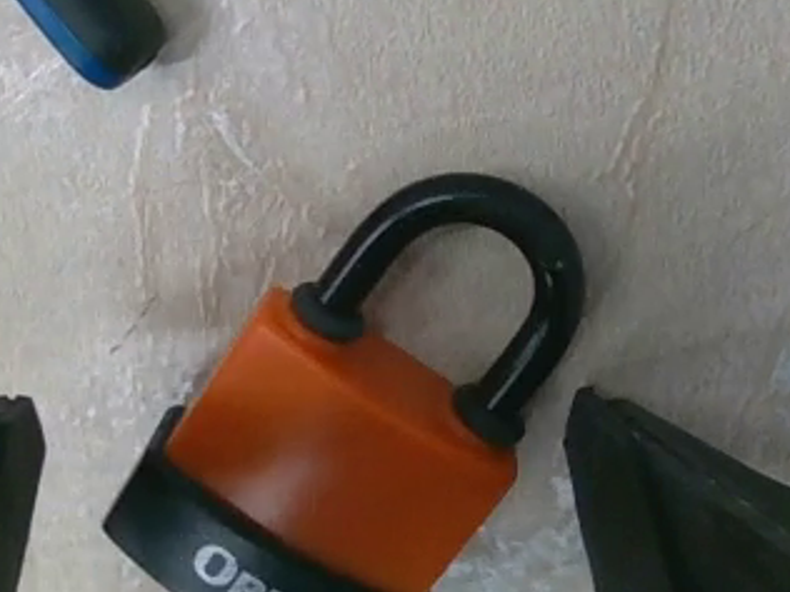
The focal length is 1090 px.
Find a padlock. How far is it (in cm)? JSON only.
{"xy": [313, 490], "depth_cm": 14.4}
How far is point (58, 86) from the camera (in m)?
0.159
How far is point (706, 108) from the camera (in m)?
0.137
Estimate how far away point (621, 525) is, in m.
0.125
